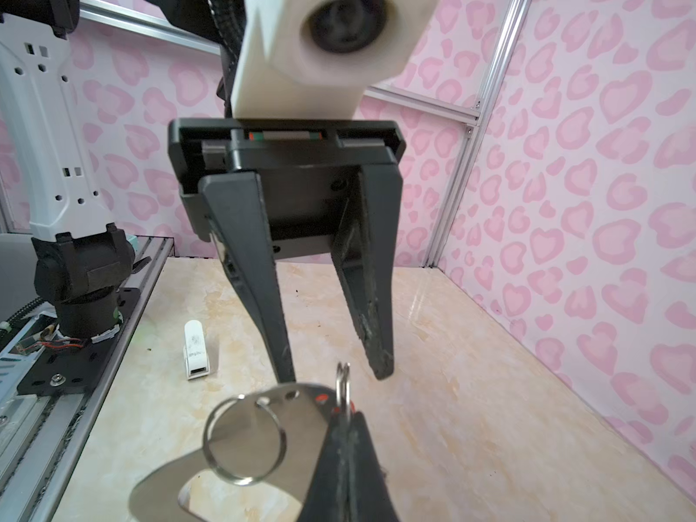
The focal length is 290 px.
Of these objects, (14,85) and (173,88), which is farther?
(173,88)

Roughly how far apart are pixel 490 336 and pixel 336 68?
654mm

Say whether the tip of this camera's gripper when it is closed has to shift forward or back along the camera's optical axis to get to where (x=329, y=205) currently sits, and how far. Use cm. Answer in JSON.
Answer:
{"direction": "forward", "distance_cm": 4.8}

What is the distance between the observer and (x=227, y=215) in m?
0.102

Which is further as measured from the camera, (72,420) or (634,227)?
(634,227)

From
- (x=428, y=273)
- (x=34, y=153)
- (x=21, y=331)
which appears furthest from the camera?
(x=428, y=273)

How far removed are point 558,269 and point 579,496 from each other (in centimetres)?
37.0

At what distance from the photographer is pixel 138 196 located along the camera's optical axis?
0.639 metres

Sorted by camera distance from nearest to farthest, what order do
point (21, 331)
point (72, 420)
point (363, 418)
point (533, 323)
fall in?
point (363, 418) < point (72, 420) < point (21, 331) < point (533, 323)

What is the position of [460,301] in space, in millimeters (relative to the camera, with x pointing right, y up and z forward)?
(278, -95, 726)

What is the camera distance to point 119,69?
0.541 m

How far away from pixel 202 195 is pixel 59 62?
1.131ft

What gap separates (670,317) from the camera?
438mm

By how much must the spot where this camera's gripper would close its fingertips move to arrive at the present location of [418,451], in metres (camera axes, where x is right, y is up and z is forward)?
(0.088, -0.170, 0.268)

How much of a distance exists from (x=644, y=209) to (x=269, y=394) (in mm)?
638

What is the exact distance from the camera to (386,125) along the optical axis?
0.454 feet

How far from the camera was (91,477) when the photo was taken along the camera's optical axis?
0.891ft

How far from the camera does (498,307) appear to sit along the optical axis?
28.10 inches

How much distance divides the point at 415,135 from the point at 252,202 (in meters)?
0.741

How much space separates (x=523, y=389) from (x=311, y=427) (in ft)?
1.729

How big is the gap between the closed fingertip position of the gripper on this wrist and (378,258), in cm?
5.9

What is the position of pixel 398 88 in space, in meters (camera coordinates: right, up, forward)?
(0.115, 0.367, 0.669)

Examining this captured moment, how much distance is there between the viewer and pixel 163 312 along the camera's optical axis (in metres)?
0.477

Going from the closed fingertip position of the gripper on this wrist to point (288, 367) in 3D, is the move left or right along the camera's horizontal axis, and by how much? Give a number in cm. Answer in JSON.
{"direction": "left", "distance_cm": 1.9}

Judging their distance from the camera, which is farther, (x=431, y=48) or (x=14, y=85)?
(x=431, y=48)

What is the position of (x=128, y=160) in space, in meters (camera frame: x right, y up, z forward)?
(-0.457, 0.195, 0.605)

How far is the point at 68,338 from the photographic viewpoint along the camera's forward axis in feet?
1.206
